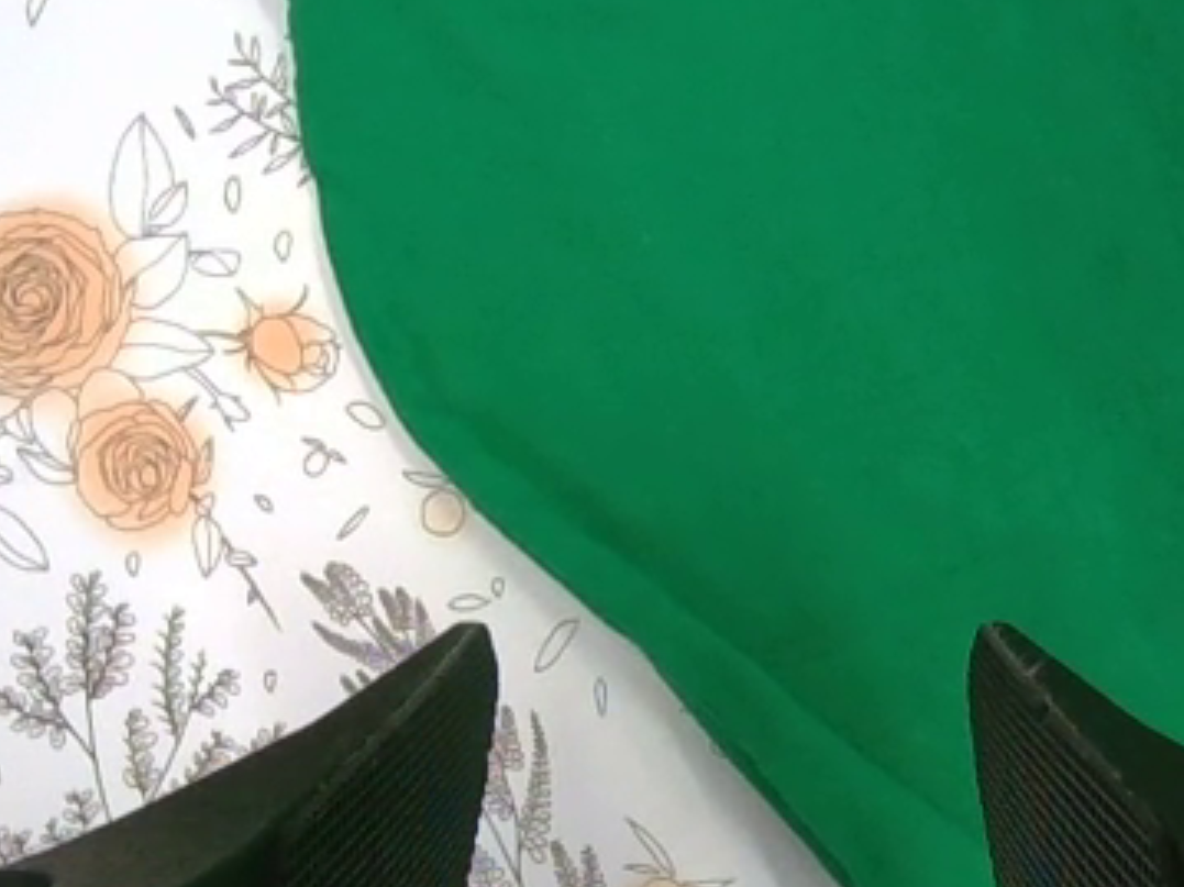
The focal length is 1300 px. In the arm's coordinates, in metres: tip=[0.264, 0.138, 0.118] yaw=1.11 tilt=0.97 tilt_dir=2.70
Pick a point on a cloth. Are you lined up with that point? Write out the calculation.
Cloth: pixel (150, 555)
Where the gripper would land if it went straight down: (754, 640)
Gap right in the image ≈ -0.123 m
Gap up in the image ≈ 0.016 m
Image right, in the arm's axes = (cos(yaw), sin(yaw)) = (cos(1.11), sin(1.11)) = (0.445, 0.896)
Image up, in the arm's axes = (-sin(yaw), cos(yaw)) = (-0.896, 0.445)
Move = gap right × image right + gap up × image up = -0.123 × (0.445, 0.896) + 0.016 × (-0.896, 0.445) = (-0.069, -0.103) m
Target = tip + move = (0.264, 0.138) + (-0.069, -0.103) = (0.195, 0.035) m
Distance to move = √((-0.069)² + (-0.103)²) = 0.124 m
Lined up (within 0.02 m)? 0.124 ≥ 0.02, so no
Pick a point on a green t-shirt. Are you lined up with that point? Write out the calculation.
Green t-shirt: pixel (1146, 176)
Where the gripper would land if it went straight down: (754, 640)
Gap right in the image ≈ 0.078 m
Gap up in the image ≈ 0.091 m
Image right, in the arm's axes = (cos(yaw), sin(yaw)) = (cos(1.11), sin(1.11)) = (0.445, 0.896)
Image up, in the arm's axes = (-sin(yaw), cos(yaw)) = (-0.896, 0.445)
Move = gap right × image right + gap up × image up = 0.078 × (0.445, 0.896) + 0.091 × (-0.896, 0.445) = (-0.047, 0.110) m
Target = tip + move = (0.264, 0.138) + (-0.047, 0.110) = (0.217, 0.248) m
Distance to move = √((-0.047)² + 0.110²) = 0.120 m
Lined up (within 0.02 m)? 0.120 ≥ 0.02, so no
